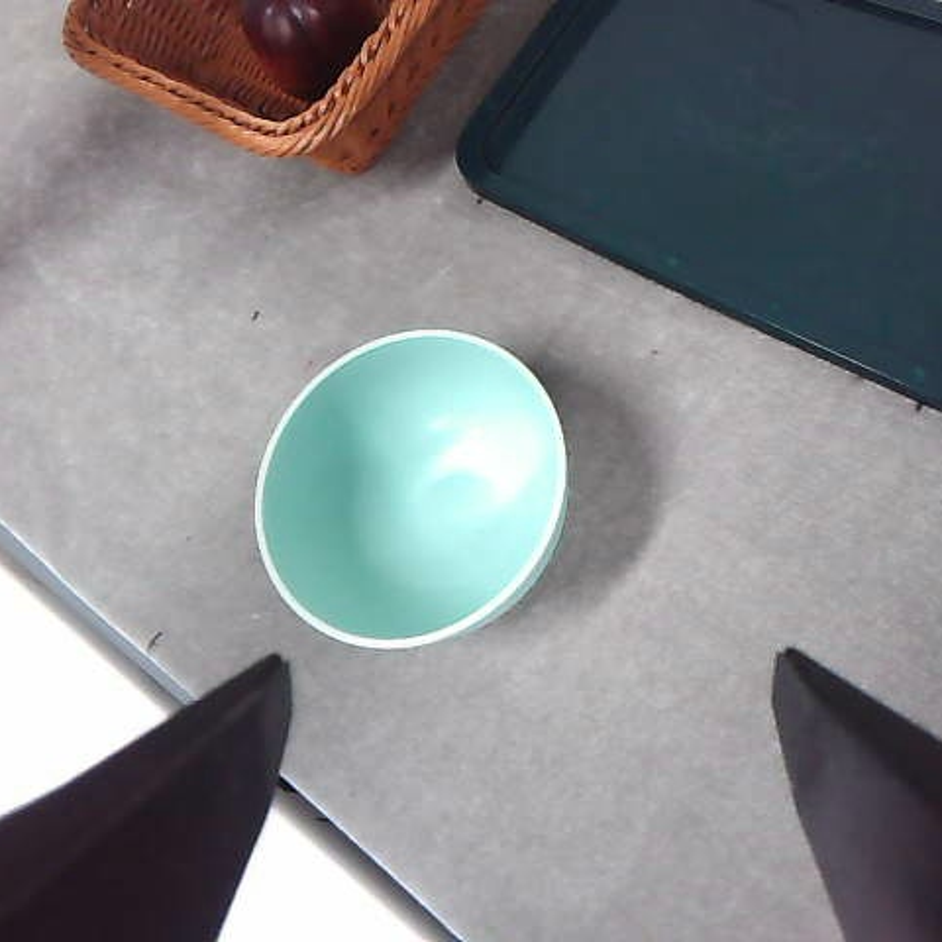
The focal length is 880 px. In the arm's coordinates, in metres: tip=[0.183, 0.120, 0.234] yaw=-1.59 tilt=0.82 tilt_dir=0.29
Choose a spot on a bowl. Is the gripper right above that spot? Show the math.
Bowl: at (413, 485)
Where the gripper would land: (714, 780)
Offset right in the picture ≈ -0.115 m
Offset up in the picture ≈ 0.117 m
Picture right, in the arm's axes = (cos(yaw), sin(yaw)) = (cos(-1.59), sin(-1.59)) = (-0.019, -1.000)
Picture up, in the arm's axes = (-sin(yaw), cos(yaw)) = (1.000, -0.019)
Move = offset right · picture right + offset up · picture up = -0.115 · (-0.019, -1.000) + 0.117 · (1.000, -0.019) = (0.119, 0.113) m
Goal = tip + move = (0.183, 0.120) + (0.119, 0.113) = (0.302, 0.233) m
Length of the move = √(0.119² + 0.113²) = 0.164 m
Lined up (within 0.02 m)? 0.164 ≥ 0.02, so no
